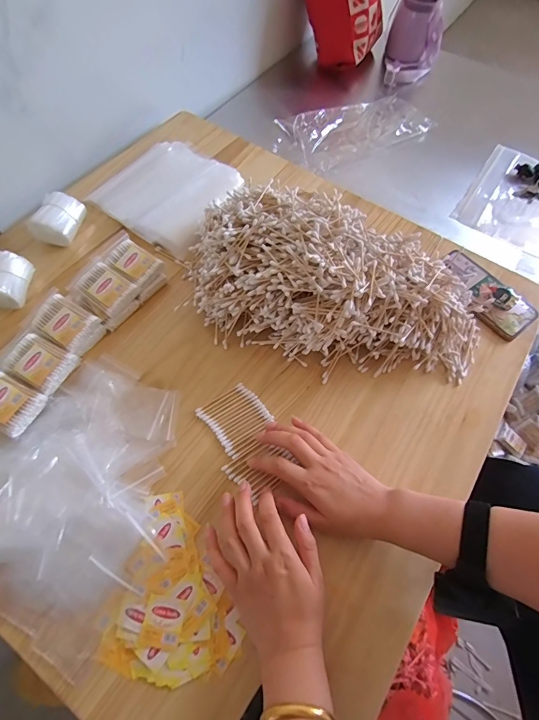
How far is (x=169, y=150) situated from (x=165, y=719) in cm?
79.6

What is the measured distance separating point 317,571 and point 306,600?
0.090 feet

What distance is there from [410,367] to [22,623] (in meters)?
0.528

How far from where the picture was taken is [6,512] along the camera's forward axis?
375mm

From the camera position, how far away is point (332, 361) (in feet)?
1.638

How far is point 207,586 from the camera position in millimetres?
389

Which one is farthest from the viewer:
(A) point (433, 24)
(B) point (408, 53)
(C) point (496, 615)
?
(B) point (408, 53)

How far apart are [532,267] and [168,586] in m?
0.779

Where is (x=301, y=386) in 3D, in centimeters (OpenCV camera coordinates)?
(4.3, 3.5, 49.7)

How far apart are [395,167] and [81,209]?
0.668m

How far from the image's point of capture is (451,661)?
0.775 metres

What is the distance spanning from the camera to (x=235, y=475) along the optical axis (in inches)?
17.27

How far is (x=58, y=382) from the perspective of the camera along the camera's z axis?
1.503 ft

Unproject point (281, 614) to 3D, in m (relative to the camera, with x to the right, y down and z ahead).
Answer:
(0.011, 0.234, 0.344)

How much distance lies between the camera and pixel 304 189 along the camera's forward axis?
0.671 meters

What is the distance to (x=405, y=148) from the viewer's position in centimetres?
85.0

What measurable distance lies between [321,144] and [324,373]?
59.6 cm

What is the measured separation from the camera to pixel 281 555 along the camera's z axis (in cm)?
36.3

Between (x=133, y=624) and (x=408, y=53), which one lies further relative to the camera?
(x=408, y=53)

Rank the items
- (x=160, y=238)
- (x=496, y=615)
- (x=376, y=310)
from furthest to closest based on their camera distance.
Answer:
(x=160, y=238) > (x=376, y=310) > (x=496, y=615)

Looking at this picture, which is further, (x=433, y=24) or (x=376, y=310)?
(x=433, y=24)

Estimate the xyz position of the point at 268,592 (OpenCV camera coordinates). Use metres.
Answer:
(-0.001, 0.220, 0.354)

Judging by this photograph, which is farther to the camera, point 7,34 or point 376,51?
point 376,51
